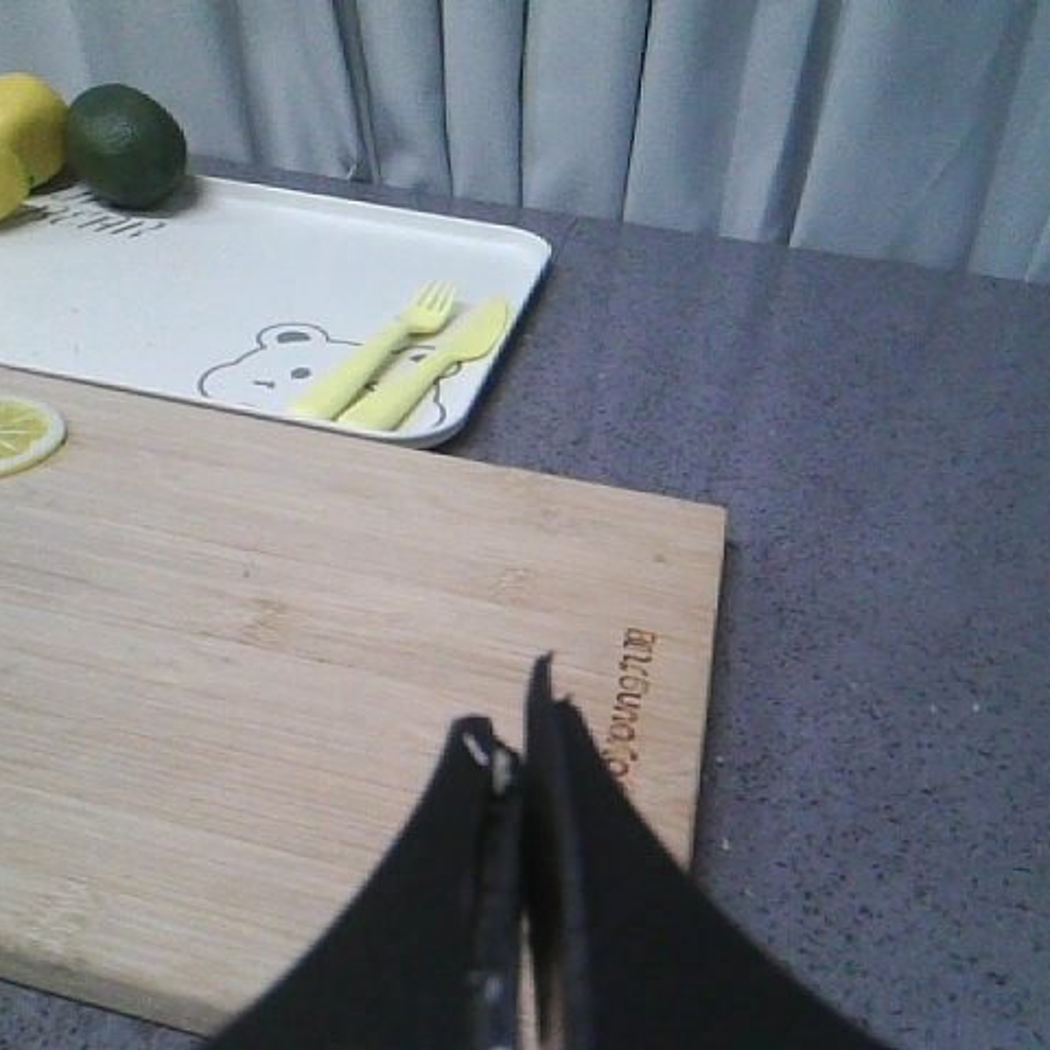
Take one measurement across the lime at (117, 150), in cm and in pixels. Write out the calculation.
Physical span ≈ 6.2 cm
Edge pixels: (86, 182), (160, 108)
Apparent span = √((160 − 86)² + (182 − 108)²) = 105 px
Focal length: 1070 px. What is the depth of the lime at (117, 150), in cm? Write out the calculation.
Depth = focal length × physical span ÷ apparent span = 1070 × 6.2 ÷ 105 = 63.2 cm
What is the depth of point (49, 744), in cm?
30.0
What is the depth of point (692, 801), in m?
0.300
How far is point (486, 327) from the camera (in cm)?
55.9
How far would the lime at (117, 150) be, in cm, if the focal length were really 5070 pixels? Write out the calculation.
Depth = focal length × physical span ÷ apparent span = 5070 × 6.2 ÷ 105 = 299.4 cm
